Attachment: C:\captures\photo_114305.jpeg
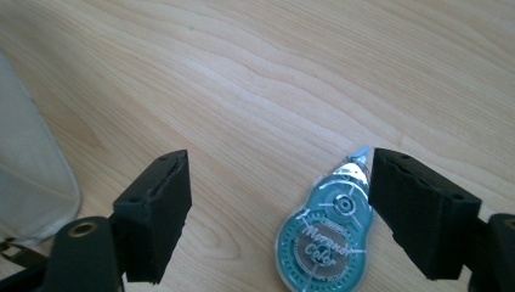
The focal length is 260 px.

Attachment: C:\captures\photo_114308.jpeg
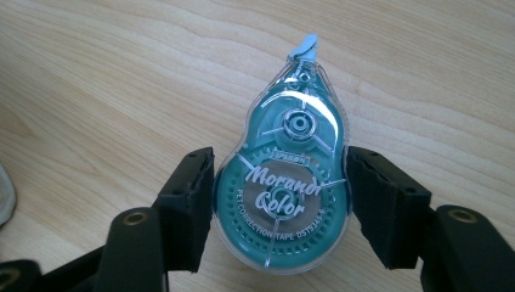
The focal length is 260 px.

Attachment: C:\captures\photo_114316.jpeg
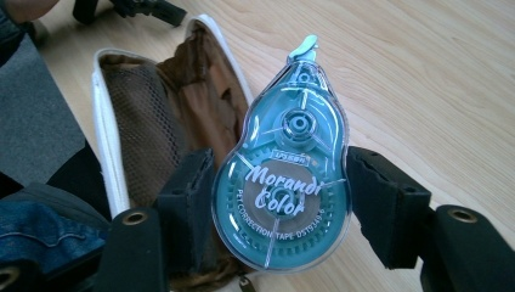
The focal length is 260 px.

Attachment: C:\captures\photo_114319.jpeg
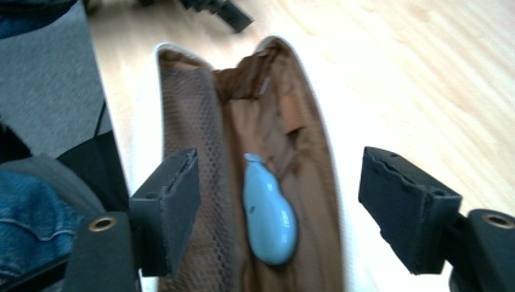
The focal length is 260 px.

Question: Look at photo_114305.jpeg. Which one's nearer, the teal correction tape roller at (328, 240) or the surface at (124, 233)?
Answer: surface at (124, 233)

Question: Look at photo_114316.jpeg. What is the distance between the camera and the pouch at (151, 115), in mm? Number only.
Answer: 220

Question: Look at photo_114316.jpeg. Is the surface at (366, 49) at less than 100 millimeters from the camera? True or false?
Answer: False

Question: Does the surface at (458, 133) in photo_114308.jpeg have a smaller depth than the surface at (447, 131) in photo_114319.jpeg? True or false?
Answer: True

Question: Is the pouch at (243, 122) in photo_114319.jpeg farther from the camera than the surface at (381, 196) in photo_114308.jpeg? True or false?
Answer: True

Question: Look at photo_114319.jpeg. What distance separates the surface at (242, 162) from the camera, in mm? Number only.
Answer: 243

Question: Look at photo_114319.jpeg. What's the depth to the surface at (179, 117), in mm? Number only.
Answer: 189

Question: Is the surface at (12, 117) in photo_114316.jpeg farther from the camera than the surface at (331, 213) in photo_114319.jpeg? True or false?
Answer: True

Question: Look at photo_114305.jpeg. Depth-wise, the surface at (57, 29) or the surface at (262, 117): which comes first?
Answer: surface at (262, 117)

